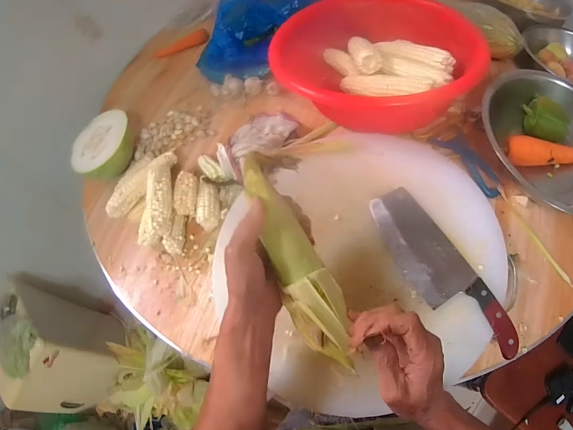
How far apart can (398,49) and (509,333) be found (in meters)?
0.515

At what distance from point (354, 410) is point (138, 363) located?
76.8 centimetres

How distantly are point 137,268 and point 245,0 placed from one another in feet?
2.114

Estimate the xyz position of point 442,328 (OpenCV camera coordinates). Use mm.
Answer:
(196, 141, 379)

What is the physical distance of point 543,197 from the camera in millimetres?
446

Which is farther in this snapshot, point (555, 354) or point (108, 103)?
point (108, 103)

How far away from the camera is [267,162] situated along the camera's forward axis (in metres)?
0.390

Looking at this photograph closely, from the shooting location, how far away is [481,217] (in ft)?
1.423

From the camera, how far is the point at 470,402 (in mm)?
890

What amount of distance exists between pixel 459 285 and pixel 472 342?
0.076 metres

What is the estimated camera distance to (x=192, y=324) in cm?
50.0

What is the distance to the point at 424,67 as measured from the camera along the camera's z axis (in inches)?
19.67

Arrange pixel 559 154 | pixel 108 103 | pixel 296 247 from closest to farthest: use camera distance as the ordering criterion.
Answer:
1. pixel 296 247
2. pixel 559 154
3. pixel 108 103

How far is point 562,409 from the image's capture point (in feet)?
1.641

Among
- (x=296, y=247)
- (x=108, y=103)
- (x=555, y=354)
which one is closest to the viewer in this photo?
(x=296, y=247)

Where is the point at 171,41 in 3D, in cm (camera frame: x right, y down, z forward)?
(-33.2, -50.6, 85.5)

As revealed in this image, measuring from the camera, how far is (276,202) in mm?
375

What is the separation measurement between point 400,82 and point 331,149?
16.1 cm

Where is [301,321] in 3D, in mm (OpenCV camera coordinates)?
(16, 115, 355)

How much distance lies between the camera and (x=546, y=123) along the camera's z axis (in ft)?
1.503

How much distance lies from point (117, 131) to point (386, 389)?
0.639 metres

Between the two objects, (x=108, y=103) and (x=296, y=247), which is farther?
(x=108, y=103)

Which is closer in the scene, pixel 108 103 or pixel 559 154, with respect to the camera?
pixel 559 154
